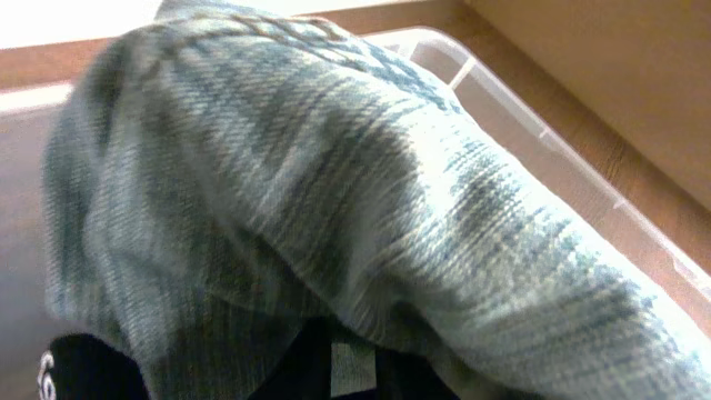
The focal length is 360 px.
Prompt: How far does the camera sit from the surface at x=683, y=37?
1: 3715 millimetres 2: 525 millimetres 3: 1008 millimetres 4: 1935 millimetres
Response: 2

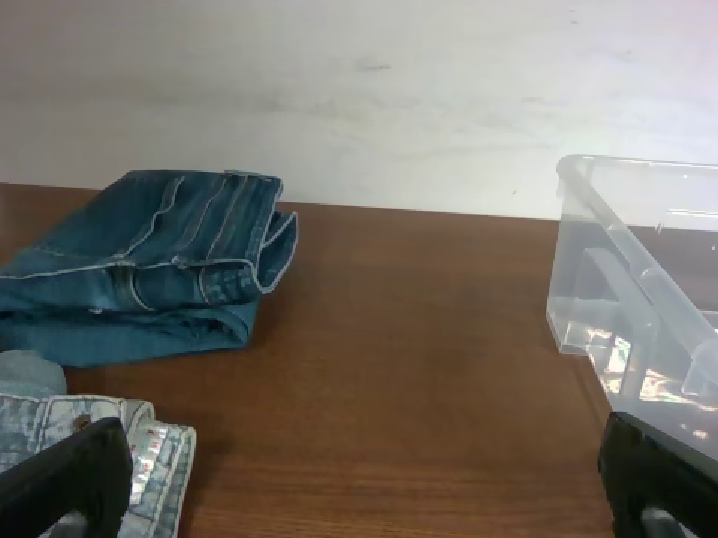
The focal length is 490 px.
Prompt: How far does the camera sit from the surface at x=392, y=286?
1: 708 millimetres 2: 466 millimetres
Response: 2

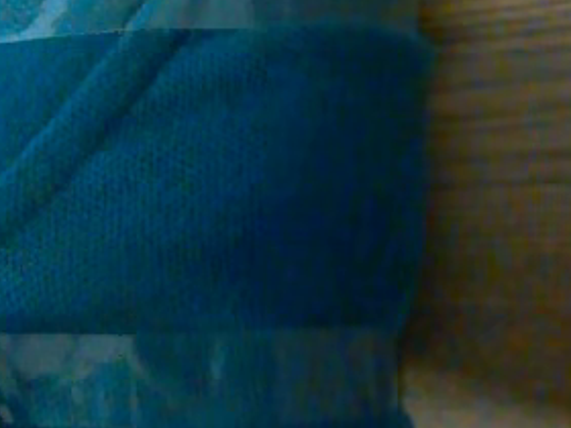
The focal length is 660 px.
Prompt: How far does the camera sit from the surface at x=496, y=147?
1: 132 millimetres 2: 64 millimetres
Response: 1

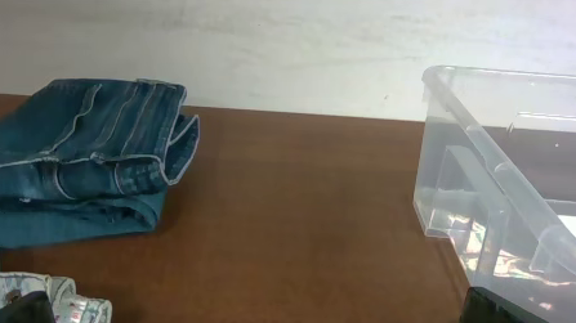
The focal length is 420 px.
Prompt: How far does the camera sit from the surface at x=407, y=315?
1: 315 millimetres 2: 76 millimetres 3: 641 millimetres 4: 154 millimetres
Response: 1

